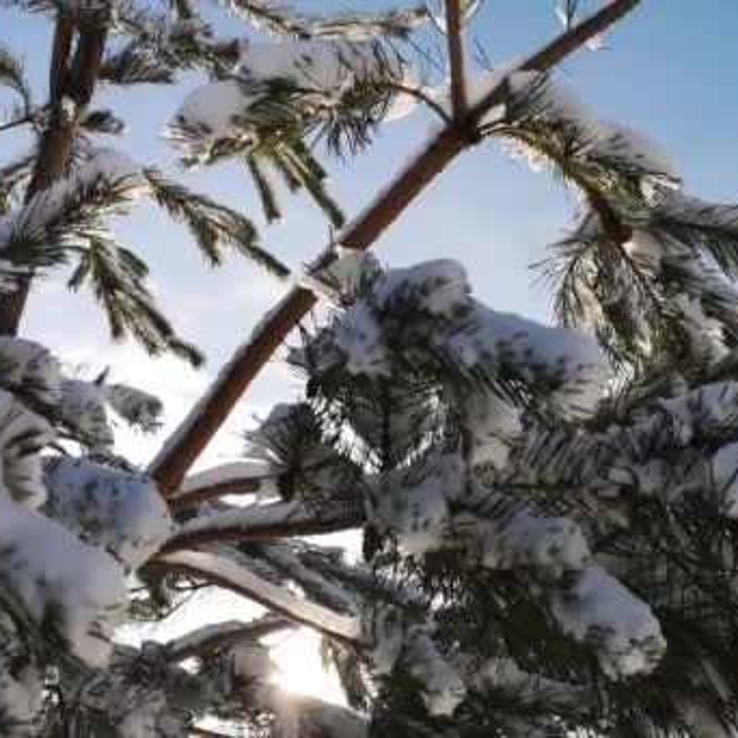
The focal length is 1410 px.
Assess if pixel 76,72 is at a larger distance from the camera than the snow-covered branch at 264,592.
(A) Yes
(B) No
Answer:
(A)
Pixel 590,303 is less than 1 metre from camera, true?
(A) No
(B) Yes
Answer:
(A)
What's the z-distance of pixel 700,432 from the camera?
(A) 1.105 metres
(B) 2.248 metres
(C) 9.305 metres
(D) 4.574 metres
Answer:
(A)
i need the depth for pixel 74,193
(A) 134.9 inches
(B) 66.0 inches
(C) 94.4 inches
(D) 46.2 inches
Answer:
(D)
